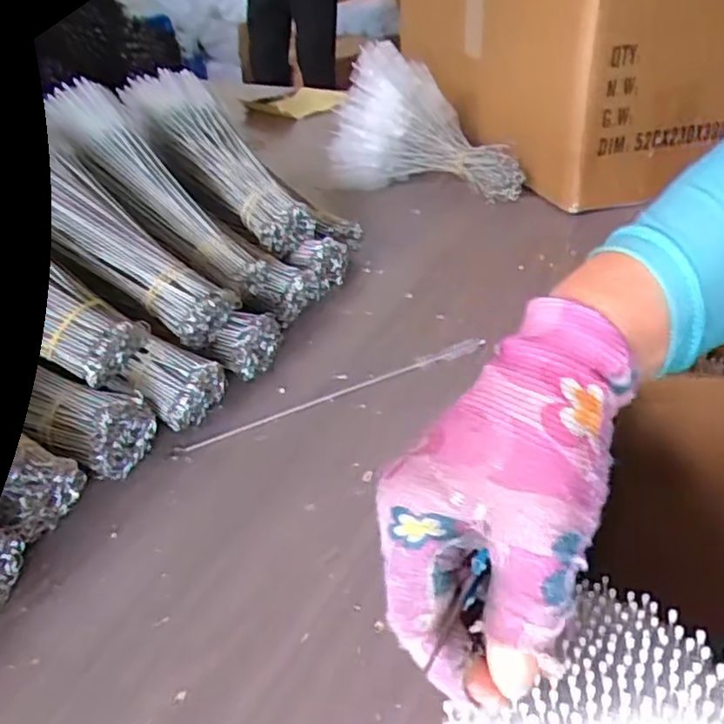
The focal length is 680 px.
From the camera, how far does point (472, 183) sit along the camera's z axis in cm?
75.6

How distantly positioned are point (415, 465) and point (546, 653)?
7.5 centimetres

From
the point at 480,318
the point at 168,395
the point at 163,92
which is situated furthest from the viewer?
the point at 163,92

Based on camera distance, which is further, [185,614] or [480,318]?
[480,318]

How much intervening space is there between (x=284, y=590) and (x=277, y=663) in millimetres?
39

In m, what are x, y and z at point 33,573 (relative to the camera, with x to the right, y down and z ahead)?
(-0.169, 0.109, 0.347)

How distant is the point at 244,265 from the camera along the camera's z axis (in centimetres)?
50.7

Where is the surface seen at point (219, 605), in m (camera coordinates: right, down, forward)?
(-0.069, 0.119, 0.330)

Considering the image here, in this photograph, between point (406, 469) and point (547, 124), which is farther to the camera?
point (547, 124)

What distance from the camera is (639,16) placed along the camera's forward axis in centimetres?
60.9

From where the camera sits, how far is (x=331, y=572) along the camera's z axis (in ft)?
1.131

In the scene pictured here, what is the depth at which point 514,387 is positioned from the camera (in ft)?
0.764

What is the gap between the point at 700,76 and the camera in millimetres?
667

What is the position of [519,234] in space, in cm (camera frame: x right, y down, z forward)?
(15.8, -12.8, 67.8)

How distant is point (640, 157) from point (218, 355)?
494 millimetres

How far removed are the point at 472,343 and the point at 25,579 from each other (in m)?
0.325

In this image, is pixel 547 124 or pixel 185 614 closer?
pixel 185 614

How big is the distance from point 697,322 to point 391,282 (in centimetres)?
36.8

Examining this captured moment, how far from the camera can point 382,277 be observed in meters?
0.613

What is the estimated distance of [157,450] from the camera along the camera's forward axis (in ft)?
1.383

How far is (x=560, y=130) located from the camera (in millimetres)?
1209

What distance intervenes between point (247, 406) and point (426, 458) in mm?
247

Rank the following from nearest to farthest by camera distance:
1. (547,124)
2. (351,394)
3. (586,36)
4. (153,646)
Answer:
(153,646) → (351,394) → (586,36) → (547,124)
